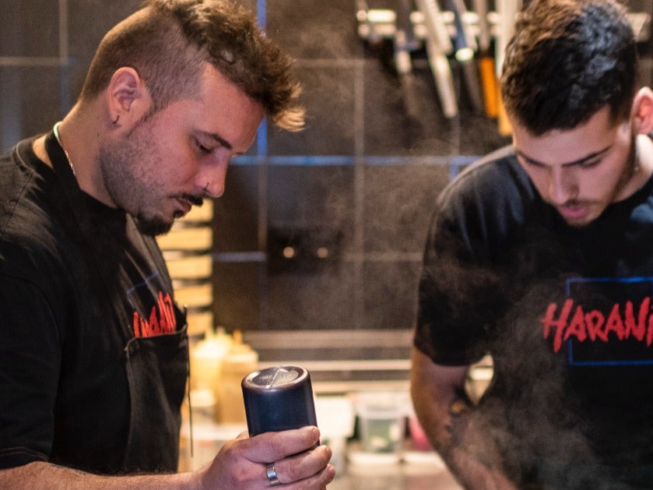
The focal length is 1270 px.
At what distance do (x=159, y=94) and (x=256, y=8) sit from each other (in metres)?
1.72

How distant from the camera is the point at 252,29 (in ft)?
6.45

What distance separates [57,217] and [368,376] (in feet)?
5.86

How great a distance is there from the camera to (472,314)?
2.54 m

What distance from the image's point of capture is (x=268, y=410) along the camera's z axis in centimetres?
142

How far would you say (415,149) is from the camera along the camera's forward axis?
3628 mm

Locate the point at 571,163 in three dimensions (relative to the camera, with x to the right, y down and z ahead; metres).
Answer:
(0.42, -0.14, 2.18)

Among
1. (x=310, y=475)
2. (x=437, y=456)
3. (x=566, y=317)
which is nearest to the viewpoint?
(x=310, y=475)

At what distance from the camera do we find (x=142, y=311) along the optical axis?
1986 millimetres

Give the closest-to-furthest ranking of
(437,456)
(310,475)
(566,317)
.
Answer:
(310,475) < (566,317) < (437,456)

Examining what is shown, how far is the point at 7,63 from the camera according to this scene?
3568 mm

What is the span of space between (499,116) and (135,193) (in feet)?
5.90

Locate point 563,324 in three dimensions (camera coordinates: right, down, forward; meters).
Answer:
(0.46, 0.15, 2.43)

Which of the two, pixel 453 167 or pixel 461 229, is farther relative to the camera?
pixel 453 167

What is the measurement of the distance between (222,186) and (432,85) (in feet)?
5.81

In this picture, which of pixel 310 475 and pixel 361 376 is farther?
pixel 361 376

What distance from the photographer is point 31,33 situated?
355 centimetres

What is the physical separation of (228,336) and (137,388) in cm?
162

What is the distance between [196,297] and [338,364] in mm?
437

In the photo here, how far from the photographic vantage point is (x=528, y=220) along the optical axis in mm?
2481

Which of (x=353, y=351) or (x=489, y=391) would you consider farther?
(x=353, y=351)

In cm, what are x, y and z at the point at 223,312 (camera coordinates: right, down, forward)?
(-29, 20, 365)

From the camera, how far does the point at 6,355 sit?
5.48 ft
